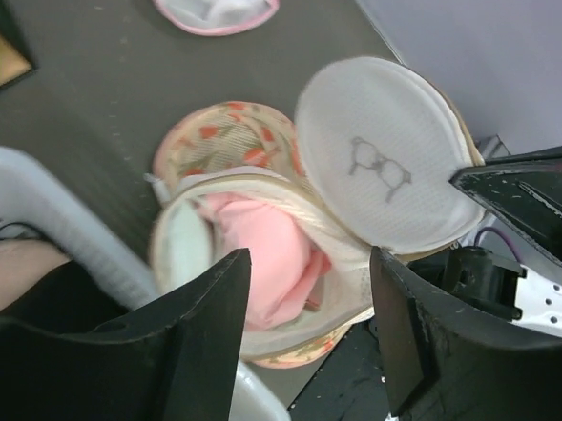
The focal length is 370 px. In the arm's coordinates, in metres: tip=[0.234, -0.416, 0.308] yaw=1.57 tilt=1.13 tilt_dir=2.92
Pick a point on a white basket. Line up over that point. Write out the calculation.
White basket: pixel (32, 199)
Where the gripper would land: (199, 277)
Offset right in the image ≈ -0.144 m
Offset up in the image ≈ 0.055 m
Image right, in the arm's axes = (cos(yaw), sin(yaw)) = (cos(1.57), sin(1.57)) = (0.001, 1.000)
Image up, in the arm's axes = (-sin(yaw), cos(yaw)) = (-1.000, 0.001)
Move = offset right × image right + offset up × image up = -0.144 × (0.001, 1.000) + 0.055 × (-1.000, 0.001) = (-0.055, -0.144) m
Target = tip + move = (0.234, -0.416) + (-0.055, -0.144) = (0.179, -0.560) m
Distance to move = √((-0.055)² + (-0.144)²) = 0.154 m
Already lined up (within 0.02 m)? 0.154 ≥ 0.02, so no
